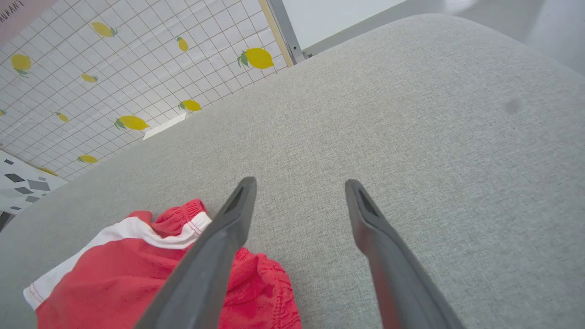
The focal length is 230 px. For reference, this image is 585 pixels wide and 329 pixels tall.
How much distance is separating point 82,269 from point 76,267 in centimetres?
1.4

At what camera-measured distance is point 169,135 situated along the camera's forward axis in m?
0.399

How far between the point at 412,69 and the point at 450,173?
0.474 feet

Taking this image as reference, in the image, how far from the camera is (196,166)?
299 mm

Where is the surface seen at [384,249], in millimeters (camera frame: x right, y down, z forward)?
(29, 28, 72)

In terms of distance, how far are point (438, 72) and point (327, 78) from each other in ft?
0.431

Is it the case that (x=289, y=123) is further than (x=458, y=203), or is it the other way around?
(x=289, y=123)

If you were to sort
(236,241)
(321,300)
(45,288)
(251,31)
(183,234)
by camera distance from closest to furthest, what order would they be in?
(236,241) < (321,300) < (183,234) < (45,288) < (251,31)

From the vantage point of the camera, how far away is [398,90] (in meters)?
0.250

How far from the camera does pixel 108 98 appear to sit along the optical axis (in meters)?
0.820

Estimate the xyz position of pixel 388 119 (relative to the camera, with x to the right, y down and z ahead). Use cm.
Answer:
(9.7, -4.4, 23.1)

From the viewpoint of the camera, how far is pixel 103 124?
0.895m

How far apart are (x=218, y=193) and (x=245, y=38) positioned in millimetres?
678

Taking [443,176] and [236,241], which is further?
[443,176]

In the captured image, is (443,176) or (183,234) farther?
(183,234)

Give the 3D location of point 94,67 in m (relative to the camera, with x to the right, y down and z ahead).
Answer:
(-0.669, -0.322, 0.736)

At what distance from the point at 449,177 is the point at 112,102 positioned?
1.069 metres

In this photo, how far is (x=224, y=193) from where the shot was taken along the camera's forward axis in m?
0.249

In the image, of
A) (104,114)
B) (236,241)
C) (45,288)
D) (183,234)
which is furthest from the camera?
(104,114)

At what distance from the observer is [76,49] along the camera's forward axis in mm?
685

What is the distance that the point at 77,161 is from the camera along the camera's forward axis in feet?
3.313

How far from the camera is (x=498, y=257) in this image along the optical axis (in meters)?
0.143

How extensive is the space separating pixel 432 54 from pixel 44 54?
3.496 ft
